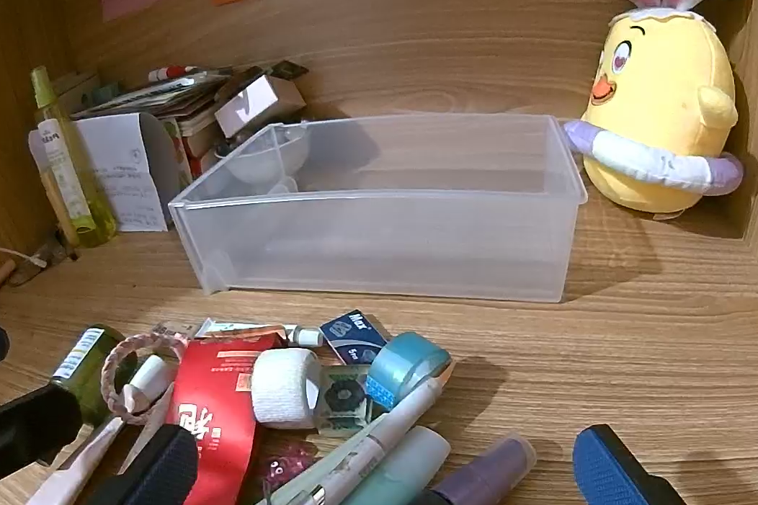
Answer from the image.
farther of the yellow chick plush and the white tape roll located at (286, 374): yellow chick plush
width of the white tape roll located at (286, 374) (m): 0.032
the red packet distance from viewpoint (m): 0.214
